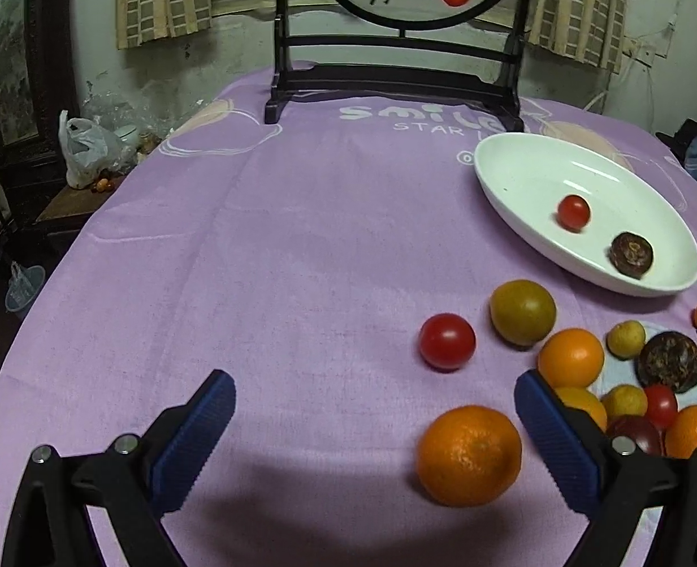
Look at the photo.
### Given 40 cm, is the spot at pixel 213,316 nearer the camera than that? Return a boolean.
True

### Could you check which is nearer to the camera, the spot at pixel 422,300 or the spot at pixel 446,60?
spot at pixel 422,300

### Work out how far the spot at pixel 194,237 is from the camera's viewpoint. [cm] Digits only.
24

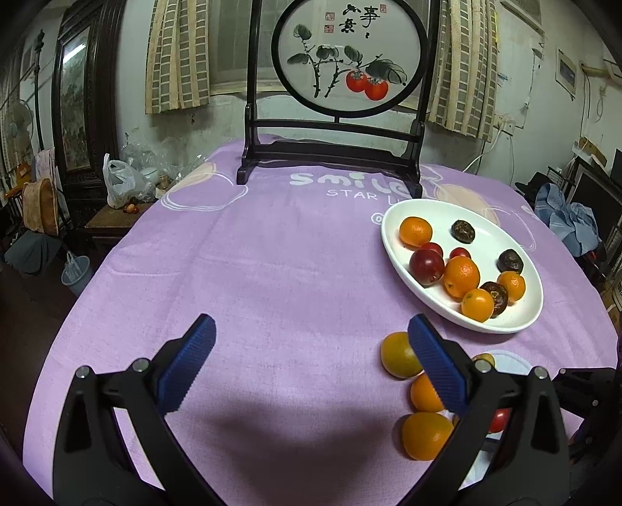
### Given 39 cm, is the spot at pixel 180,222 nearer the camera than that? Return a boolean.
True

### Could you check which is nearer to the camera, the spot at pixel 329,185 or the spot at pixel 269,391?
spot at pixel 269,391

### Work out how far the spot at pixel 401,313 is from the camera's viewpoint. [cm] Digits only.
22

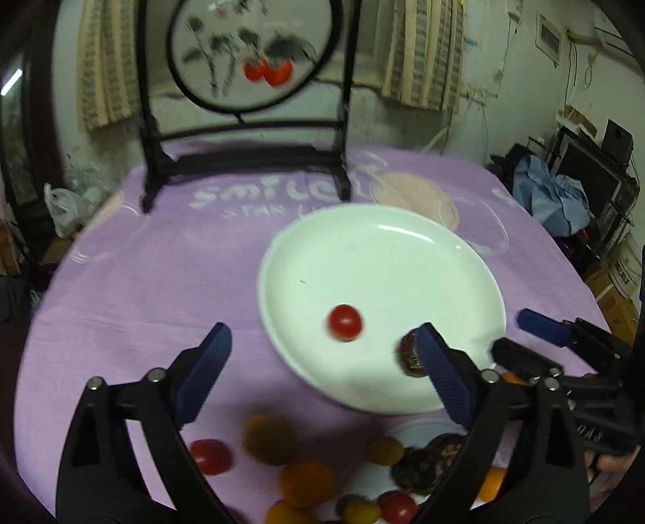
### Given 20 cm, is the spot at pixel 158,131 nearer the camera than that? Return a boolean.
False

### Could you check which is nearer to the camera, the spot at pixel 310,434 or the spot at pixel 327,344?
spot at pixel 310,434

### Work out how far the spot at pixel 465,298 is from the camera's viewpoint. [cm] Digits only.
25

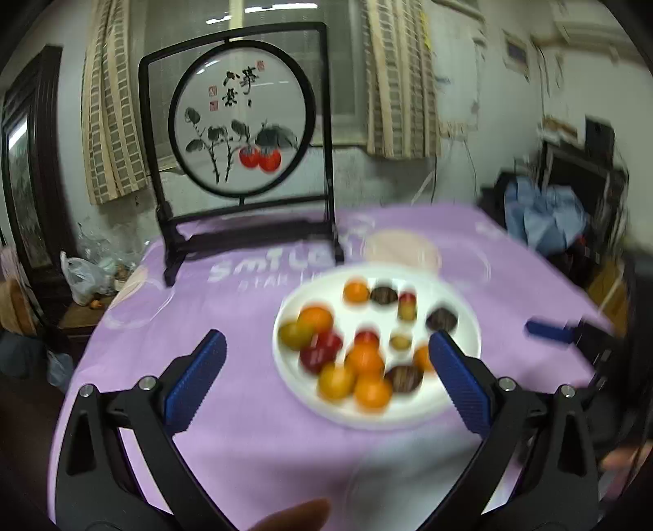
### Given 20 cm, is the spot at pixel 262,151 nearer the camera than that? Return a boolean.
False

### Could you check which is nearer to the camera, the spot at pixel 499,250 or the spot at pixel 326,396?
spot at pixel 326,396

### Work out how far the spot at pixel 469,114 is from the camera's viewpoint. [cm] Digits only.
98

